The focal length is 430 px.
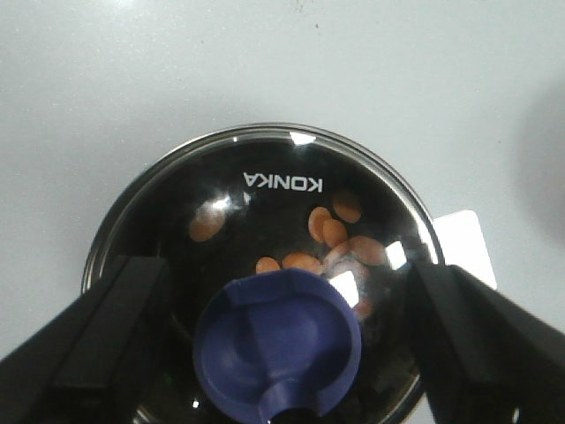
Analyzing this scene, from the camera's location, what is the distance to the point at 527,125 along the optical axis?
304mm

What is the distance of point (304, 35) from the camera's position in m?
0.292

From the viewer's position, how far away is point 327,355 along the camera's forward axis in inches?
6.47

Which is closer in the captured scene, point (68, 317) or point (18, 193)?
point (68, 317)

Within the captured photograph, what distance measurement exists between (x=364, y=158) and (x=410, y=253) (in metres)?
0.053

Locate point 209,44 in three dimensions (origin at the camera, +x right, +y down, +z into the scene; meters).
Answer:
(-0.049, -0.098, 0.289)

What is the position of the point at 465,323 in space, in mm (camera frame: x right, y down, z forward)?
(37, 26, 87)

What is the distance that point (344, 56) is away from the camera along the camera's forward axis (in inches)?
11.59

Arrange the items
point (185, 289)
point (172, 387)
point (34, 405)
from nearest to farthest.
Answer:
point (34, 405) → point (172, 387) → point (185, 289)

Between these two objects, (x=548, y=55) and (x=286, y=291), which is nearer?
(x=286, y=291)

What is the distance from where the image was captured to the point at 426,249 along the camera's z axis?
208mm

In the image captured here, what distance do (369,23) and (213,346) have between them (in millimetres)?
233

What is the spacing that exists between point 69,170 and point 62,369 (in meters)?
0.246

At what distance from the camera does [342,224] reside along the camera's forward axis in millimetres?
288

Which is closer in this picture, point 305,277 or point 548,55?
point 305,277

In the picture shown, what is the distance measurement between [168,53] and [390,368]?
0.770 ft

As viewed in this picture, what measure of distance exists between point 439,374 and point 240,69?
243 millimetres

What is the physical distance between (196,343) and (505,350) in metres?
0.111

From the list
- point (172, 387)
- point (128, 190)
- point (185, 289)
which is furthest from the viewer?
point (185, 289)

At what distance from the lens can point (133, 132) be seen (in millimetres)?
290

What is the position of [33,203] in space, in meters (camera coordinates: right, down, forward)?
(-0.166, 0.007, 0.289)

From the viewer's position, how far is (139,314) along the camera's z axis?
0.280 ft

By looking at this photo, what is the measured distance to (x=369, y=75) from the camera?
296mm
